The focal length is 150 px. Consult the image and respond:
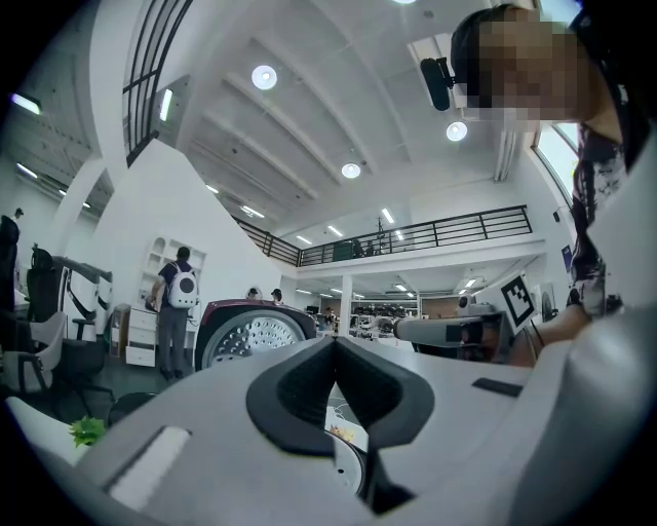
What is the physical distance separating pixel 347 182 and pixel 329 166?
3.824ft

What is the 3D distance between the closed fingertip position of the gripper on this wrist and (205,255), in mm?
3328

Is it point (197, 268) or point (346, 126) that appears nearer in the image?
point (197, 268)

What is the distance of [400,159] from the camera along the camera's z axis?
4.644m

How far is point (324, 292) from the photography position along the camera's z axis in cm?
837.6

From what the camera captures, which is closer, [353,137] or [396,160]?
[353,137]

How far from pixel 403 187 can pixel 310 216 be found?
421.1cm

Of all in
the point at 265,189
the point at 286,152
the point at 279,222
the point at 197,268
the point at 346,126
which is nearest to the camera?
the point at 197,268

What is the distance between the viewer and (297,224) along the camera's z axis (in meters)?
7.582

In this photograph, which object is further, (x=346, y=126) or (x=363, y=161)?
(x=363, y=161)

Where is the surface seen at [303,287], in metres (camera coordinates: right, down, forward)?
(-1.477, 1.410, 8.235)

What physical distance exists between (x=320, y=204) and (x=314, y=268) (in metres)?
3.093

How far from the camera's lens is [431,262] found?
3.523 m

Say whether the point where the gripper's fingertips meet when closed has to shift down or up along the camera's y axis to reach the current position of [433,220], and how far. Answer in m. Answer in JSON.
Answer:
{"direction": "up", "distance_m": 1.222}

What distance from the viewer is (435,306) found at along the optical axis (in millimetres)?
7323

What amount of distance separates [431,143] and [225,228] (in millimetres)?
6153

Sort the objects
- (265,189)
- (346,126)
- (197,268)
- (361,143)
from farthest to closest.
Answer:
(265,189) → (361,143) → (346,126) → (197,268)

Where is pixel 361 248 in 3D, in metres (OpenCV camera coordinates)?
(1.114, -0.465, 5.479)

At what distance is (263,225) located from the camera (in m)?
8.462

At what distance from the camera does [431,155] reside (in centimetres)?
401.6

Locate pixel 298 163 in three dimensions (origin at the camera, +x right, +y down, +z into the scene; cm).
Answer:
(-126.6, -379.3, 541.5)

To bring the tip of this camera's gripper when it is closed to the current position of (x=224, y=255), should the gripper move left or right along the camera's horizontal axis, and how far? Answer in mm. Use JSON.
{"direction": "left", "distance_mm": 2162}

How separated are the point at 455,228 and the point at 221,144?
8.111m

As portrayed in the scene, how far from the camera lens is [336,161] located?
5267mm

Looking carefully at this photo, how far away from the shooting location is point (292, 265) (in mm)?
6152

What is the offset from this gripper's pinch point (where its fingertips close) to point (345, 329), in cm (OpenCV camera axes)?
(43.7, 201.6, 435.9)

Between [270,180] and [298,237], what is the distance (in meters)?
4.010
